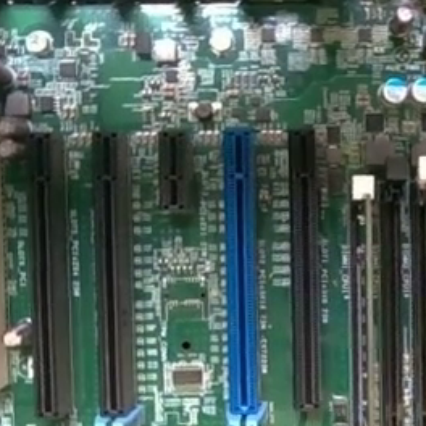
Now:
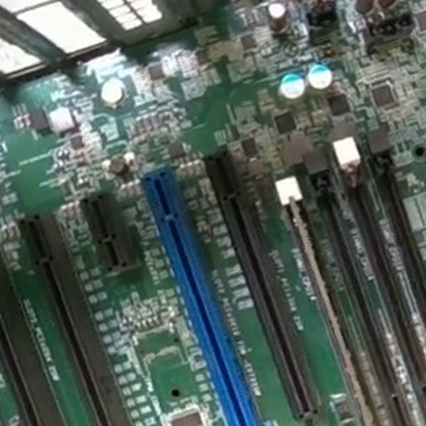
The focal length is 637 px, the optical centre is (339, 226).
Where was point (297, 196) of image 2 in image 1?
[371, 195]
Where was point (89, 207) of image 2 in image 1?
[166, 141]
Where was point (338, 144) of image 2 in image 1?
[423, 159]
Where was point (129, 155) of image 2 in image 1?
[217, 105]
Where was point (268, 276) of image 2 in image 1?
[313, 262]
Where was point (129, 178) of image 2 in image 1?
[210, 126]
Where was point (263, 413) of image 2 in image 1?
[263, 392]
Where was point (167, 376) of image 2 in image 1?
[182, 327]
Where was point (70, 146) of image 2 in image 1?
[164, 77]
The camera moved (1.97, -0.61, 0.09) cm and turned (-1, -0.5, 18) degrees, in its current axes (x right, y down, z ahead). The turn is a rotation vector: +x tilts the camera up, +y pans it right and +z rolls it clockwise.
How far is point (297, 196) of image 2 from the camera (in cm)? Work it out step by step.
In image 1: (371, 195)
Lens distortion: small
Corrected for the turn = (371, 195) rotated by (1, 0.5, -18) degrees = (364, 175)
Shift in x = 364 - 297 = 67 px
Pixels from centre = 364 - 339 = 25 px
Depth = (focal length * move right - pixels from centre * move ahead) / shift = (637 * 1.97 - 25 * 0.09) / 67 = (1254.89 - 2.25) / 67 = 1252.64 / 67 = 18.7 cm
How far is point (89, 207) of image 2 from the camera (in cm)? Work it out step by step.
In image 1: (166, 141)
Lens distortion: small
Corrected for the turn = (166, 141) rotated by (1, 0.5, -18) degrees = (152, 187)
Shift in x = 152 - 89 = 63 px
Pixels from centre = 152 - 339 = -187 px
Depth = (focal length * move right - pixels from centre * move ahead) / shift = (637 * 1.97 - (-187) * 0.09) / 63 = (1254.89 - (-16.83)) / 63 = 1271.72 / 63 = 20.2 cm
